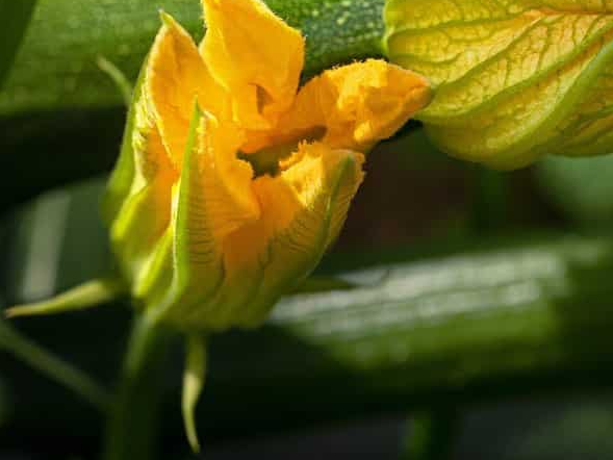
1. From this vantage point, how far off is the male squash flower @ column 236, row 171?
The male squash flower @ column 236, row 171 sits about 534 millimeters away.
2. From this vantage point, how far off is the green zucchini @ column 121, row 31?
The green zucchini @ column 121, row 31 sits about 646 millimeters away.
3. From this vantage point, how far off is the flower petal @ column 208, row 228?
The flower petal @ column 208, row 228 sits about 534 millimeters away.
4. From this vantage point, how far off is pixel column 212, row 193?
Pixel column 212, row 193 sits about 528 millimeters away.
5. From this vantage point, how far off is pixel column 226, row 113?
Pixel column 226, row 113 sits about 538 millimeters away.
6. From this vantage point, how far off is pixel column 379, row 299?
Pixel column 379, row 299 sits about 728 millimeters away.
